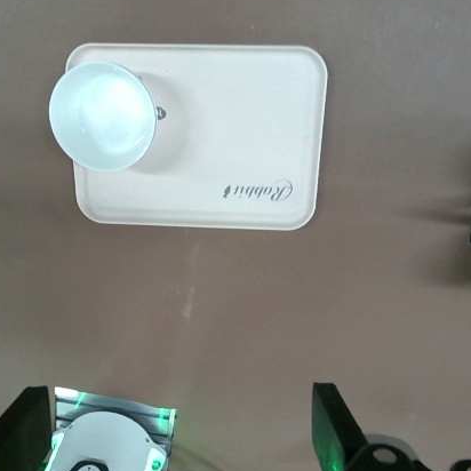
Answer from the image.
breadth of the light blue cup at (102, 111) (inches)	5
